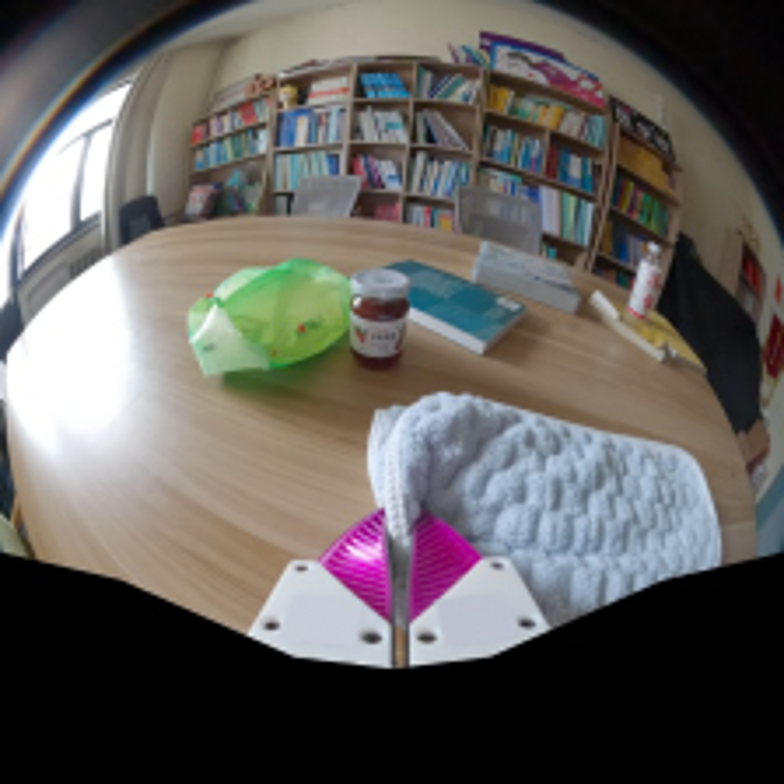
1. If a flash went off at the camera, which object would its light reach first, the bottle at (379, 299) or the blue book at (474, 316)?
The bottle.
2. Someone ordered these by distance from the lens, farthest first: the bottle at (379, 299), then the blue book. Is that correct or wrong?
Wrong.
